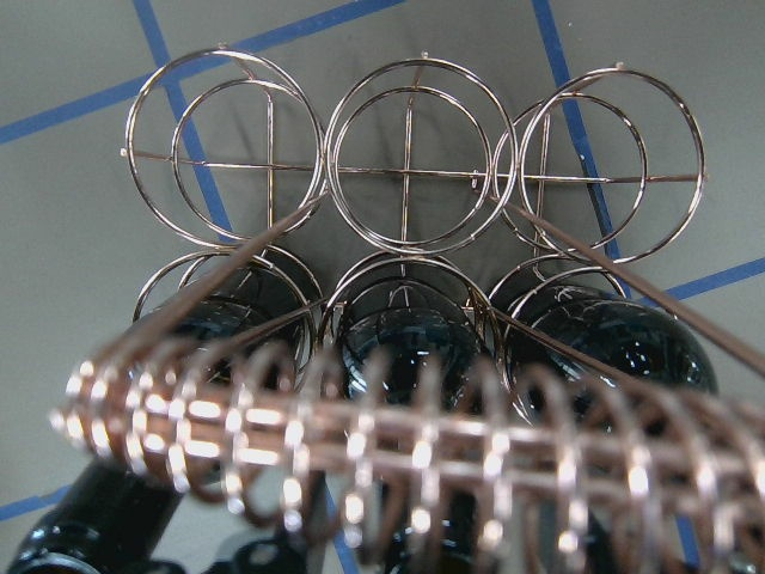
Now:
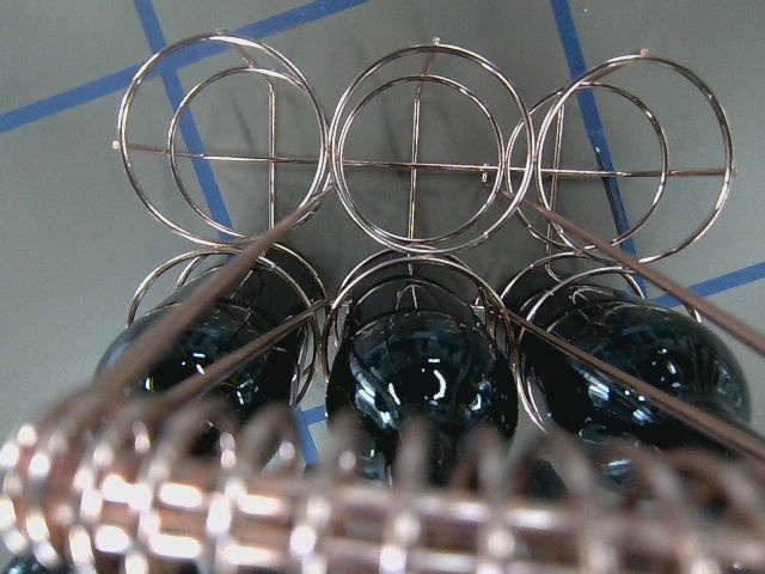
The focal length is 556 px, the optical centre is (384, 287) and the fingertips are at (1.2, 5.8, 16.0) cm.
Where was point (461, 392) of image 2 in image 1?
[448, 382]
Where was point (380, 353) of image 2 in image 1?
[372, 346]
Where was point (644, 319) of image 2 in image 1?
[620, 315]
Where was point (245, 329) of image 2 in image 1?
[245, 325]
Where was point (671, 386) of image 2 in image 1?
[641, 374]
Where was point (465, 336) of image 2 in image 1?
[453, 331]
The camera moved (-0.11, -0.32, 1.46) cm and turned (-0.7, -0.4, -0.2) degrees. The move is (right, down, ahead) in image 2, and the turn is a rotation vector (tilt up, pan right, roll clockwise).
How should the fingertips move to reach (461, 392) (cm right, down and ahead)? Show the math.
Match in image 1: (448, 382)
Lens distortion: small
With the camera's turn undone = (448, 382) rotated by (0.7, 0.4, 0.2) degrees = (451, 375)
Parallax in y = 375 - 392 = -17 px
Pixels from centre = 375 - 287 = 88 px
Depth = (focal length · move down - pixels from centre · move ahead) / parallax = (556 · (-0.32) - 88 · 1.46) / (-17) = (-177.92 - 128.48) / (-17) = -306.4 / (-17) = 18.0 cm
Right of the camera = (x - centre x) · depth / focal length = (461 - 384) · 18.0 / 556 = 2.5 cm
Down from the camera = (y - centre y) · depth / focal length = (392 - 287) · 18.0 / 556 = 3.4 cm
Offset = (right, down, depth) - fingertips = (2.5, 3.4, 18.0) - (1.2, 5.8, 16.0) = (1.3, -2.4, 2.0) cm
Would the fingertips close on that exact spot? no
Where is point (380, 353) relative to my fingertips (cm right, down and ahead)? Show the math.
Match in image 1: (372, 346)
Lens distortion: small, but there's too little parallax to triangulate reliably
Depth by eye ≈ 19.7 cm
Right of the camera = (x - centre x) · depth / focal length = (380 - 384) · 19.7 / 556 = -0.1 cm
Down from the camera = (y - centre y) · depth / focal length = (353 - 287) · 19.7 / 556 = 2.3 cm
Offset = (right, down, depth) - fingertips = (-0.1, 2.3, 19.7) - (1.2, 5.8, 16.0) = (-1.3, -3.5, 3.7) cm
Would the fingertips close on that exact spot? no
